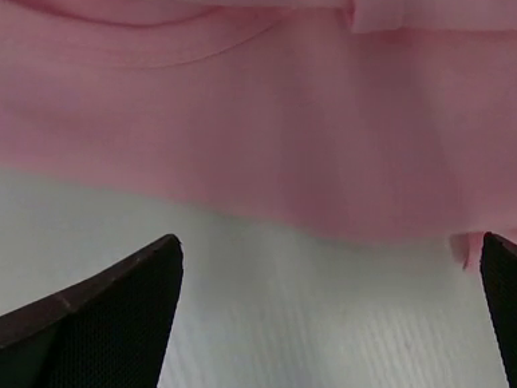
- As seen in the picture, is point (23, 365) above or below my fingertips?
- below
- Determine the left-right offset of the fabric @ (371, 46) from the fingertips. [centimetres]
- 1.5 centimetres to the right
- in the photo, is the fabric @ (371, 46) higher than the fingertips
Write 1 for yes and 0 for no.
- 1
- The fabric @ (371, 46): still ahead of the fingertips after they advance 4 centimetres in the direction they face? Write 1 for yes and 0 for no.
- 1
